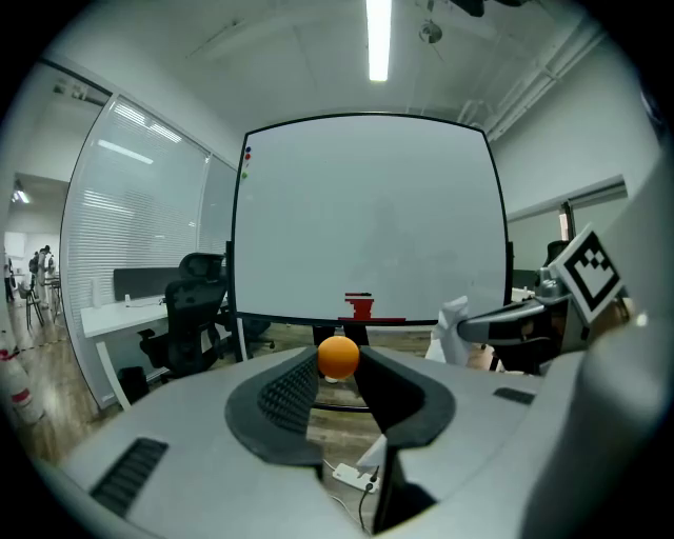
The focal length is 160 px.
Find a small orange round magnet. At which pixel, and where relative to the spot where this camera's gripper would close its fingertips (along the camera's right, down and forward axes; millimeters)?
(339, 357), offset (-6, 11, -3)

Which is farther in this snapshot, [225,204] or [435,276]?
[225,204]

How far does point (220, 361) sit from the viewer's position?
1.430 meters

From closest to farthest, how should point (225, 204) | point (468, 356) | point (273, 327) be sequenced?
point (468, 356), point (225, 204), point (273, 327)

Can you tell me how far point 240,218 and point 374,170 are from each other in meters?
0.586

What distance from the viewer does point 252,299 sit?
2.017 ft

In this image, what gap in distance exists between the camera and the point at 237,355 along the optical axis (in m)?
0.642

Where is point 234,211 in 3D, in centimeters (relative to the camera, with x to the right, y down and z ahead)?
(-45.8, -26.2, 61.4)

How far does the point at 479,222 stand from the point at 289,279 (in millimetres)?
794

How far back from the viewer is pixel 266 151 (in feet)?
1.931

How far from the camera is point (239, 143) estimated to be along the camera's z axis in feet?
5.901

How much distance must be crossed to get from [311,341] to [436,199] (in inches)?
87.44

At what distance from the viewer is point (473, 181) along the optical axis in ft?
1.617

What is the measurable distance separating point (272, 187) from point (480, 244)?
877mm

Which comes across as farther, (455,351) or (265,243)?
(265,243)

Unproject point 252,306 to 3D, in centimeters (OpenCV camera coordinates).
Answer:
(-35.8, 15.8, 61.6)

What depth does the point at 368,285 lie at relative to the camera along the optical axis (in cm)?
55.9

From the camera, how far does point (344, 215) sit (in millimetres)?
560
